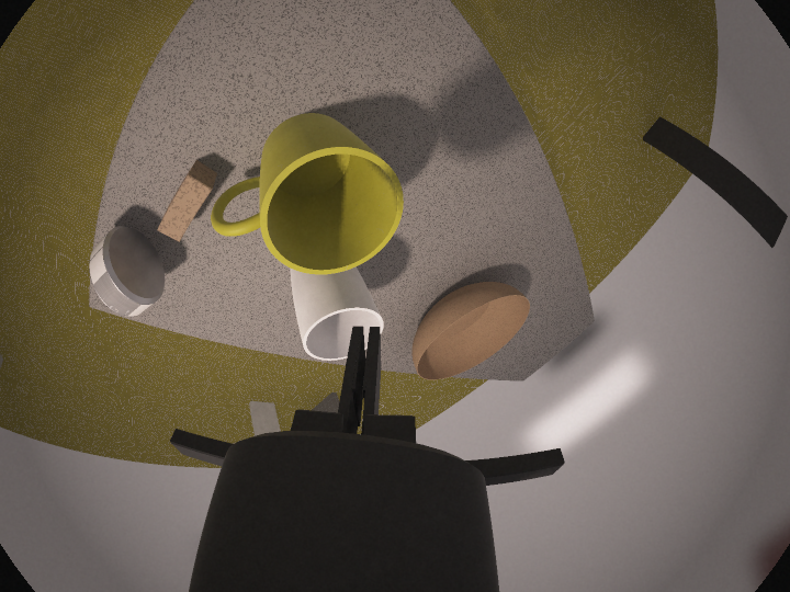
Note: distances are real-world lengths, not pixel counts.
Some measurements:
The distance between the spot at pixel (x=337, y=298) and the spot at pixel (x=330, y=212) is 80 mm.
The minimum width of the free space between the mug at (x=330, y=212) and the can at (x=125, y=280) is 101 mm.
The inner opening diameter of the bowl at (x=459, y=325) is 242 mm.
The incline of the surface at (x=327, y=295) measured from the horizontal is 90 degrees.
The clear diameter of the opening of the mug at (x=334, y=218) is 86 mm.
